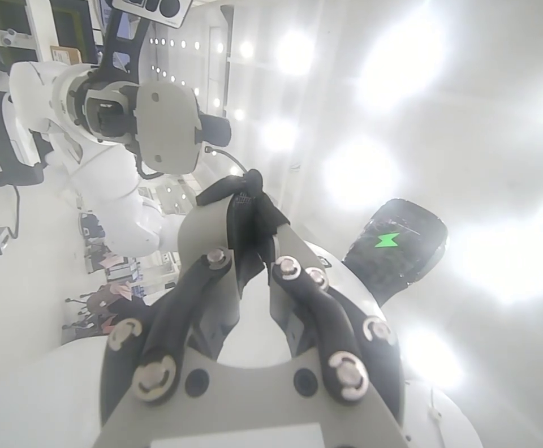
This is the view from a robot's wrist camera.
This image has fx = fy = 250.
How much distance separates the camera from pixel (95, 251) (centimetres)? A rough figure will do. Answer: 437 centimeters
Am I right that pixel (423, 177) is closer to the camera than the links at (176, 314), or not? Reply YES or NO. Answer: NO
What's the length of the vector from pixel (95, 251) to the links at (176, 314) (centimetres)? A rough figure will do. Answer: 532 centimeters
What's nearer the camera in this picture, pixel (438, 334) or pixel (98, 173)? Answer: pixel (98, 173)
